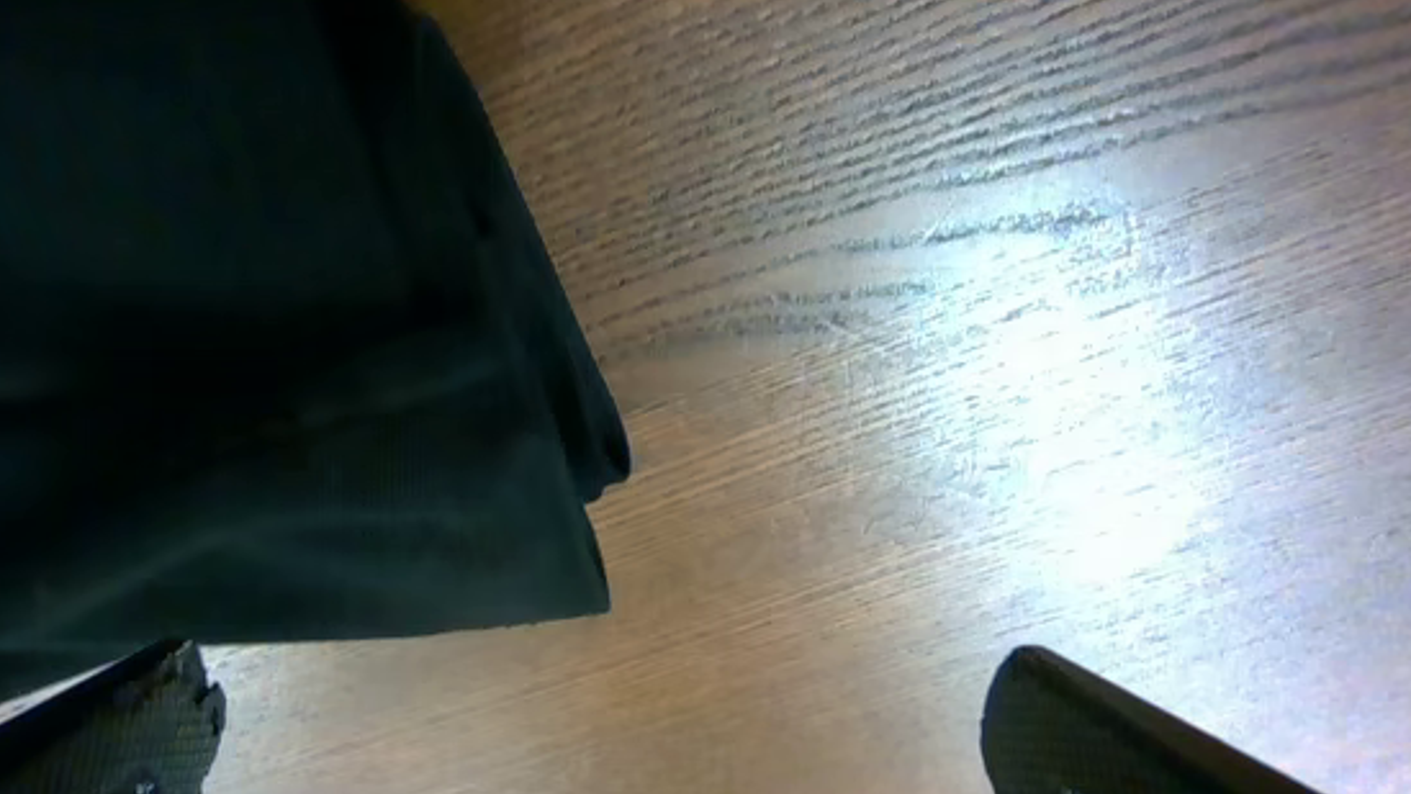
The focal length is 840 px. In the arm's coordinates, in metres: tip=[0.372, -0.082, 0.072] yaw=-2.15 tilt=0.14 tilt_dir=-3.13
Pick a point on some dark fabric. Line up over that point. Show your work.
Dark fabric: at (199, 407)
Where the gripper would land: (569, 349)
Gap right in the image ~ -0.073 m
Gap up in the image ~ -0.011 m
Image right, in the arm's axes = (cos(yaw), sin(yaw)) = (cos(-2.15), sin(-2.15)) = (-0.547, -0.837)
Image up, in the arm's axes = (-sin(yaw), cos(yaw)) = (0.837, -0.547)
Move = gap right * image right + gap up * image up = -0.073 * (-0.547, -0.837) + (-0.011) * (0.837, -0.547) = (0.031, 0.067) m
Goal = tip + move = (0.372, -0.082) + (0.031, 0.067) = (0.403, -0.015) m
Length of the move = sqrt(0.031**2 + 0.067**2) = 0.074 m
Lined up already (within 0.02 m)? 0.074 >= 0.02, so no
